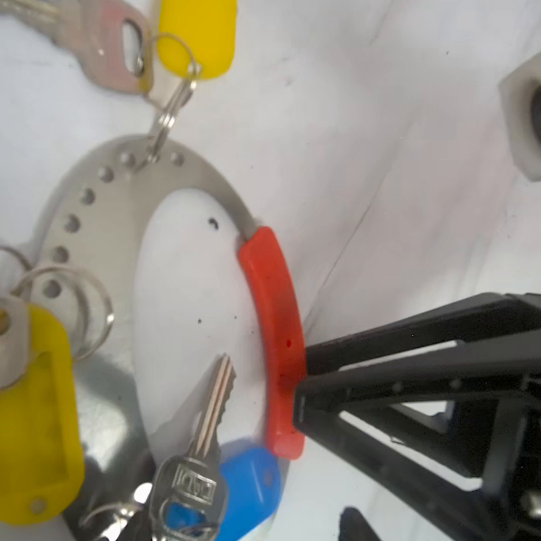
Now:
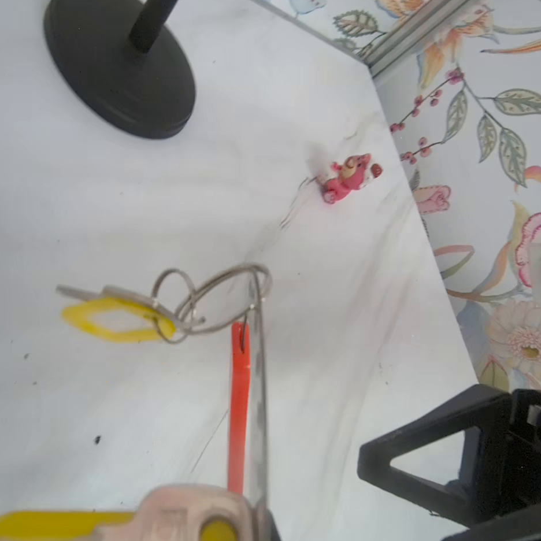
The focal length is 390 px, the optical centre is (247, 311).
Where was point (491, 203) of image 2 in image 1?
out of view
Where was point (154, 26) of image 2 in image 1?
out of view
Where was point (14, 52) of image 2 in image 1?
out of view
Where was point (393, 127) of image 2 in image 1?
out of view
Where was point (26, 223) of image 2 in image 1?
out of view
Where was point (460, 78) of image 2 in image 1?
out of view
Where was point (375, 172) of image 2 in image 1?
out of view
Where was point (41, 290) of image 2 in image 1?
out of view
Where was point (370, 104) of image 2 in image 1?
out of view
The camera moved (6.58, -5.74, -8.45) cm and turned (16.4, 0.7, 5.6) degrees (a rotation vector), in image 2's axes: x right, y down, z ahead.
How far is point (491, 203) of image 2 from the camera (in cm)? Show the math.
In image 1: out of view, so can't triangulate
Depth ≈ 63.1 cm
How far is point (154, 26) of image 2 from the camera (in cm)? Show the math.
In image 1: out of view, so can't triangulate
Depth ≈ 26.9 cm
